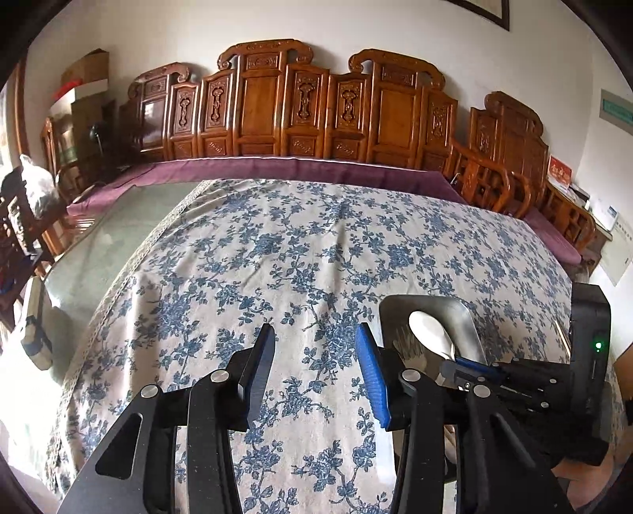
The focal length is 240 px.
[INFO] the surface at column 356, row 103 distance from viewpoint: 100.3 centimeters
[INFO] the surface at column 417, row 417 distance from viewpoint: 6.0 centimeters
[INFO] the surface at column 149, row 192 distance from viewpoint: 57.2 centimeters
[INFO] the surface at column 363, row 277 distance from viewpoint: 36.1 centimeters
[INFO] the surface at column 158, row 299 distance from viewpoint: 30.0 centimeters
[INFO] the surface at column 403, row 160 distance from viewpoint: 112.4 centimeters
